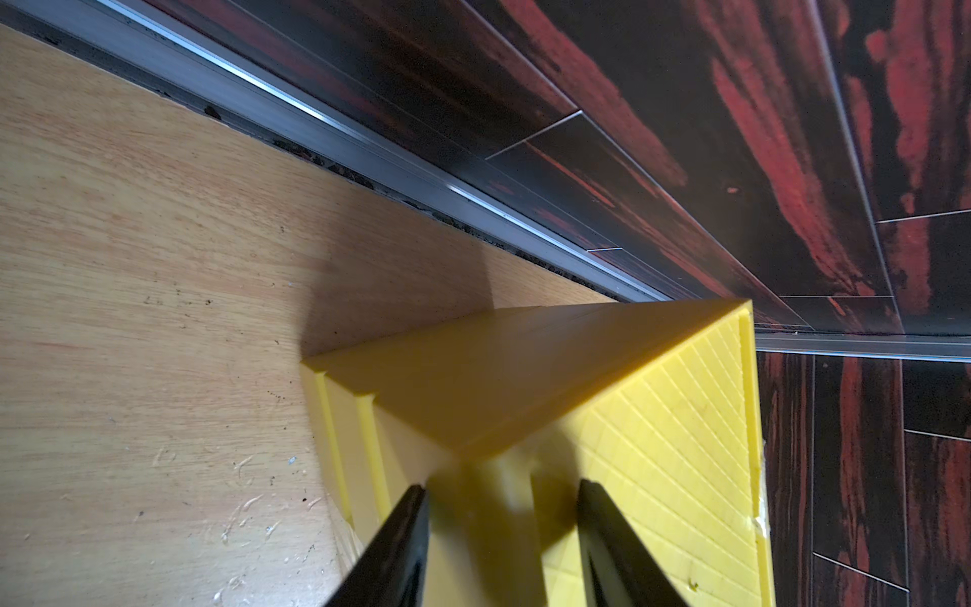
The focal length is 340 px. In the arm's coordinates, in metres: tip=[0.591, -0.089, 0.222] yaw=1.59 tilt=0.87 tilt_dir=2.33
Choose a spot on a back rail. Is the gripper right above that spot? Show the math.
Back rail: pixel (367, 158)
Spot straight below the gripper: (497, 499)
Error right in the image ≈ 0.039 m (measured in the arm's xy plane; from this camera angle, the point appears left of the landing spot)
Error up in the image ≈ 0.186 m
Image right, in the arm's axes = (cos(yaw), sin(yaw)) = (cos(1.59), sin(1.59)) = (-0.019, 1.000)
Image up, in the arm's axes = (-sin(yaw), cos(yaw)) = (-1.000, -0.019)
Move = error right * image right + error up * image up = 0.039 * (-0.019, 1.000) + 0.186 * (-1.000, -0.019) = (-0.187, 0.035) m
Goal = tip + move = (0.591, -0.089) + (-0.187, 0.035) = (0.404, -0.054) m
Length of the move = sqrt((-0.187)^2 + 0.035^2) = 0.190 m
Lined up (within 0.02 m)? 0.190 >= 0.02, so no
